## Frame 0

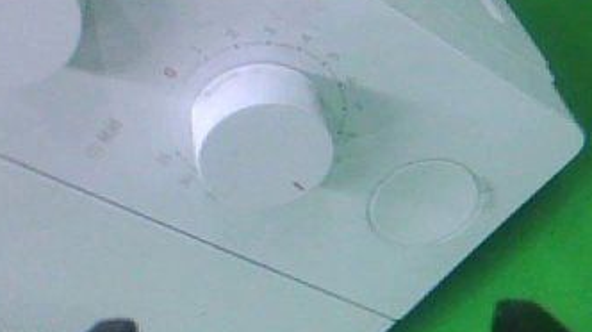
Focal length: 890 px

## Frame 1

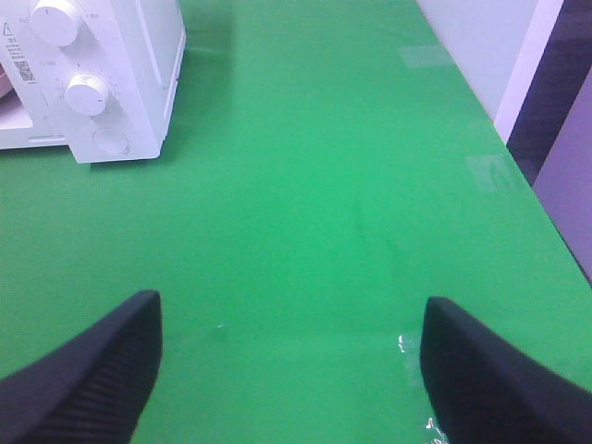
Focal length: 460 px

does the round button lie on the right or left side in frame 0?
right
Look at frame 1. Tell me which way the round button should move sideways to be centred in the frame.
right
